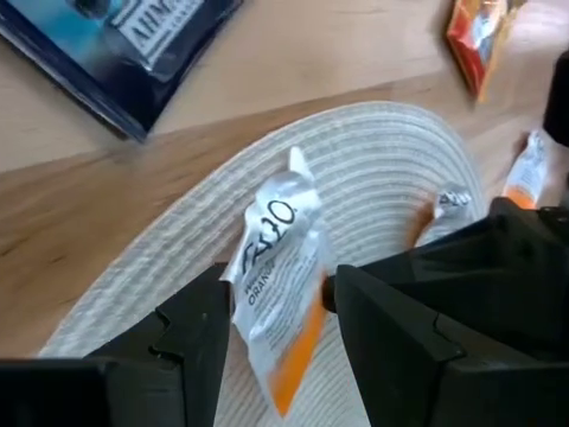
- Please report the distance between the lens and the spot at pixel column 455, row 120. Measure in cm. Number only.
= 22.3
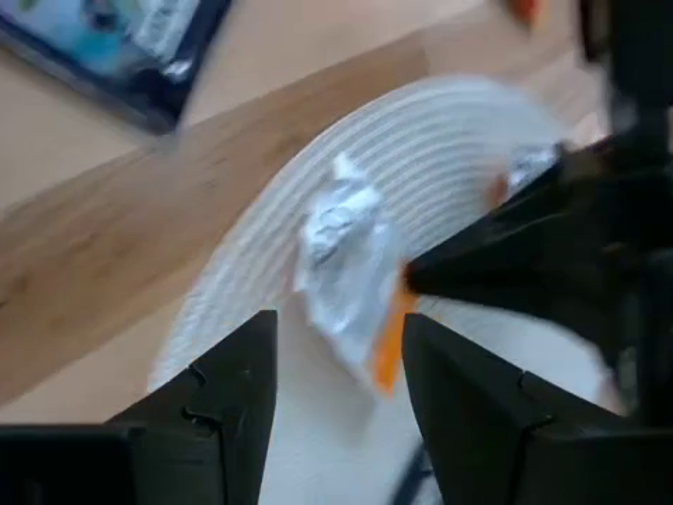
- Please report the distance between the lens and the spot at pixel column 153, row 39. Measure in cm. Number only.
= 11.5
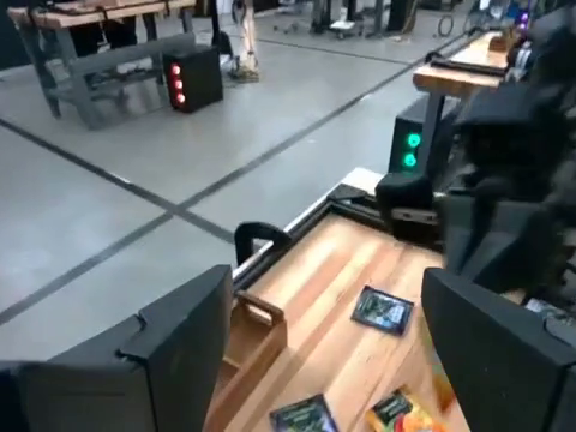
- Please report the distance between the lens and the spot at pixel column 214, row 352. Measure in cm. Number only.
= 9.0
